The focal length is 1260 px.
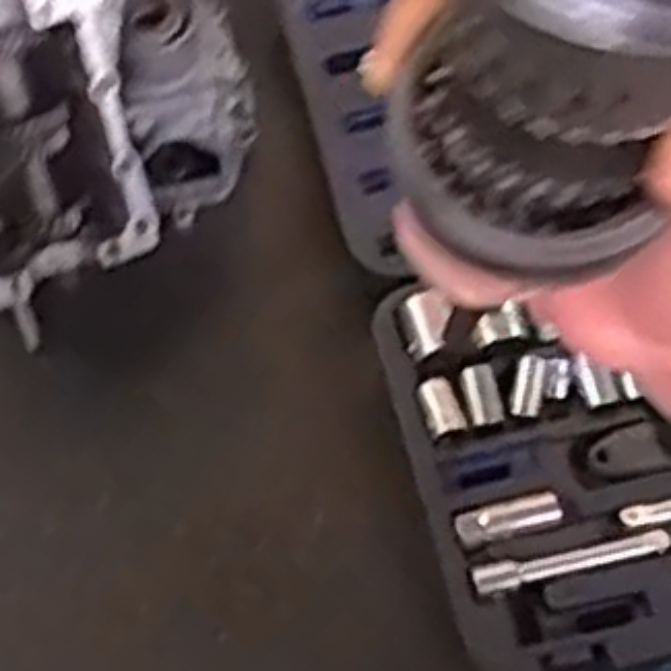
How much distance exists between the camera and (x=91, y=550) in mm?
794

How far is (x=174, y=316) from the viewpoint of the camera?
32.56 inches

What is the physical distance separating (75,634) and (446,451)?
26.3cm

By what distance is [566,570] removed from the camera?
76.7 centimetres

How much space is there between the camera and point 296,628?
0.78m

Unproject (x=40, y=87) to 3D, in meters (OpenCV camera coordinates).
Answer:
(-0.197, -0.165, 0.840)

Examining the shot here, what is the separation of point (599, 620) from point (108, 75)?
17.67 inches

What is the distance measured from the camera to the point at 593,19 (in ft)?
0.66

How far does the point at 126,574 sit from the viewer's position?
0.79 meters

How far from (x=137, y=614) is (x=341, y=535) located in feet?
0.46

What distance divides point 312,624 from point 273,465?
105 millimetres

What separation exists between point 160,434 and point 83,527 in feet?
0.26

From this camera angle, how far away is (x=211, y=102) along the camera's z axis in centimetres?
83.0

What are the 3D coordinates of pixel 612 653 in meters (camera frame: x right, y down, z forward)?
(0.164, 0.190, 0.754)

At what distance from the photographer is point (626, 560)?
766mm

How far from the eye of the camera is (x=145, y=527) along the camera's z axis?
2.611 feet

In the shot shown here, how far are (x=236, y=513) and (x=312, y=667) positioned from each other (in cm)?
10.8

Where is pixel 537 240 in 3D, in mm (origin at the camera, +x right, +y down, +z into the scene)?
(44, -21, 285)
